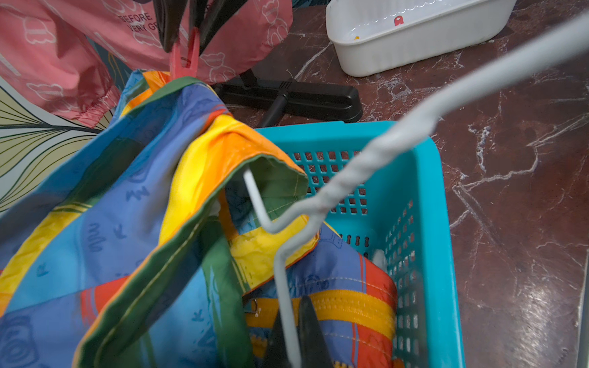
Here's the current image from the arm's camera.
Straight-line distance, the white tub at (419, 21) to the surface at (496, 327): 309 millimetres.
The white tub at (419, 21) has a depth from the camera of 275 millimetres.
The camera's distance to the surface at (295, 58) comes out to 453 millimetres.
